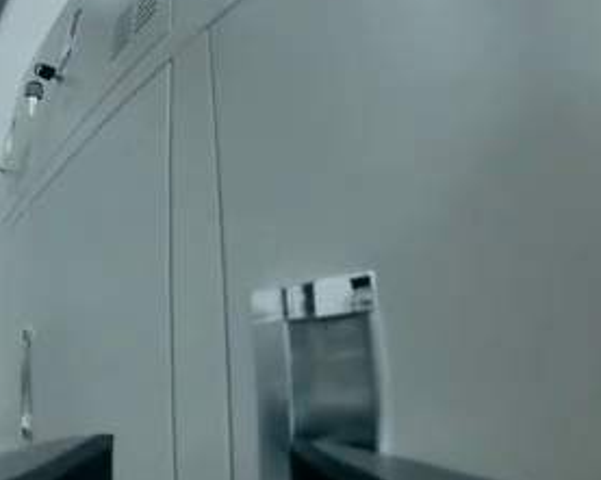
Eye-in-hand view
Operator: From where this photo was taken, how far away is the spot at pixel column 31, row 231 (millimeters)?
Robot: 272 millimeters
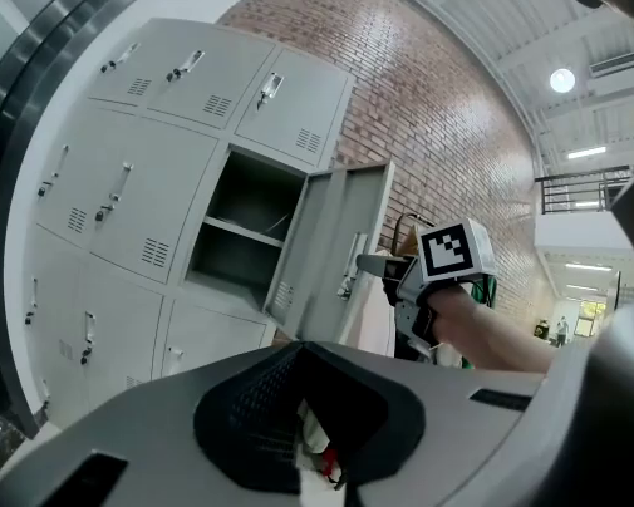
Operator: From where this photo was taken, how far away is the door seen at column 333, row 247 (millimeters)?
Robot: 393 millimeters
